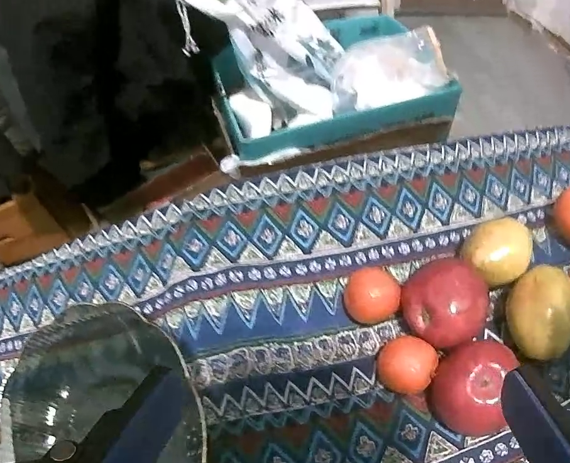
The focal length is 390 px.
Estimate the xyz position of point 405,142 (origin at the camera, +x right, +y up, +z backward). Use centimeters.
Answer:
(18.2, 14.0, -56.2)

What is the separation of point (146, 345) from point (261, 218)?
0.536ft

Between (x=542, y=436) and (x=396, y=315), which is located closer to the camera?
(x=542, y=436)

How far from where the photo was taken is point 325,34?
0.609 m

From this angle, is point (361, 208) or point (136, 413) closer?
point (136, 413)

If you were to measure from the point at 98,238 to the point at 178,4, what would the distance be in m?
0.300

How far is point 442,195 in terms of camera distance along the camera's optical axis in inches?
14.86

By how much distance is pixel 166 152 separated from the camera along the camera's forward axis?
0.854 meters

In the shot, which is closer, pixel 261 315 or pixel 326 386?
pixel 326 386

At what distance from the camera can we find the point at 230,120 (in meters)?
0.511

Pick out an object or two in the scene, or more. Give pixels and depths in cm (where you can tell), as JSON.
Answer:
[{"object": "patterned blue tablecloth", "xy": [280, 462], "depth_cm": 24.2}, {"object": "clear glass bowl", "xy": [92, 398]}, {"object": "teal crate", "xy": [336, 110]}]

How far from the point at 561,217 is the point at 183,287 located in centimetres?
37.9

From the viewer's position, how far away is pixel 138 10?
1.561ft

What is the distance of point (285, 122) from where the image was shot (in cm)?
57.5

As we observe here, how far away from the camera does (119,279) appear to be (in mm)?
372

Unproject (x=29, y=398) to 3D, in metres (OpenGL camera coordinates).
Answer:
(-0.260, -0.155, -0.294)

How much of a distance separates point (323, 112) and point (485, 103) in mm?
788

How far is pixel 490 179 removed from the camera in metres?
0.383
